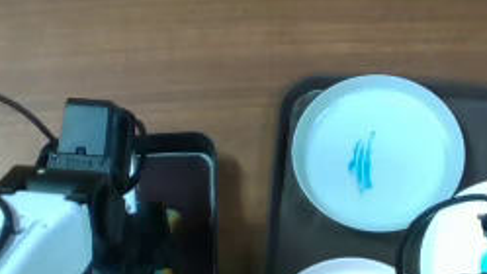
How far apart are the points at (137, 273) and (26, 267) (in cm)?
27.0
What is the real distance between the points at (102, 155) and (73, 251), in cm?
12.4
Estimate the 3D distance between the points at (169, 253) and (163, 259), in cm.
0.8
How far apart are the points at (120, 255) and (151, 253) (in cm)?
5.3
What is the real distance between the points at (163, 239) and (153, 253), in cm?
1.5
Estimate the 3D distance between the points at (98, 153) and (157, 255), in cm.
13.9
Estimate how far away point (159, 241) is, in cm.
81.6
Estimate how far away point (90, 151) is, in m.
0.70
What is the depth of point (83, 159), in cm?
70.2
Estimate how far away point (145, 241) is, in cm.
81.7
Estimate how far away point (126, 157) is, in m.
0.74
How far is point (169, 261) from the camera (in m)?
0.81
